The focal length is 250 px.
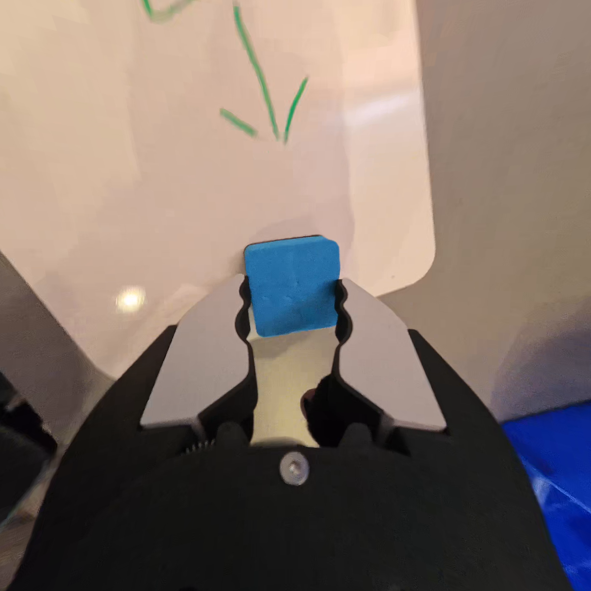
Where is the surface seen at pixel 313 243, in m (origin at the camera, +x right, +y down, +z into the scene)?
(0.009, -0.027, 0.128)

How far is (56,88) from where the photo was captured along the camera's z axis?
107mm

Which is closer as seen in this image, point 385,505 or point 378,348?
point 385,505

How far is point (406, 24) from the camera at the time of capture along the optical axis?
0.118m

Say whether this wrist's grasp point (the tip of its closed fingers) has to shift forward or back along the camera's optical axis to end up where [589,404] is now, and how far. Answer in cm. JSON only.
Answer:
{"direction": "forward", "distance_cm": 10.2}

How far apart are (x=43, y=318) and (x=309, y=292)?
0.494ft

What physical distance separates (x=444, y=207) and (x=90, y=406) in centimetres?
26.3

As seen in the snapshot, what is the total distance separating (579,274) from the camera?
189mm

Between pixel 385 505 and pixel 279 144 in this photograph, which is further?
pixel 279 144

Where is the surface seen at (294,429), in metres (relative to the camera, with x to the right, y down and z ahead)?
(-0.001, 0.109, 0.203)

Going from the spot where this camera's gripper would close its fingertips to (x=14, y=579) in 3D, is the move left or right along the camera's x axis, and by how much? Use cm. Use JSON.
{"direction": "left", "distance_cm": 4.4}

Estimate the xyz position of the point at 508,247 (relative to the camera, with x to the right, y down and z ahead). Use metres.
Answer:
(0.147, -0.033, 0.171)

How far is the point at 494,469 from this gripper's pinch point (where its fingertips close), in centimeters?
11.1

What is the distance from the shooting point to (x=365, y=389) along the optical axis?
0.229ft

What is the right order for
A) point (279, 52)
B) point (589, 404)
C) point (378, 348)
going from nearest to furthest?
point (378, 348) → point (279, 52) → point (589, 404)

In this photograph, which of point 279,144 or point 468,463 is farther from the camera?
point 279,144

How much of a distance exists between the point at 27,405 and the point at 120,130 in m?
0.188

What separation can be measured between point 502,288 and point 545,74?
12.6cm

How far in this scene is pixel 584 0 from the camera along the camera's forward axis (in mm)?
125

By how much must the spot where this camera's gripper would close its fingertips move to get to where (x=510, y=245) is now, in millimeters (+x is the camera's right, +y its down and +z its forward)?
(149, -26, 26)

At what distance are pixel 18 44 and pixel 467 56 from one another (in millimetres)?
202

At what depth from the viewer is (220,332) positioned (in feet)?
0.292

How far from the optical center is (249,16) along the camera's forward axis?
108 mm

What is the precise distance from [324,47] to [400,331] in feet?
0.439

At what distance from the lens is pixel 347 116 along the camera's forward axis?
0.127 metres

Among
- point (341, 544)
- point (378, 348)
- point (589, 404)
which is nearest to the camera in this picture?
point (341, 544)

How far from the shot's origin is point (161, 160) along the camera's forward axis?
122 millimetres
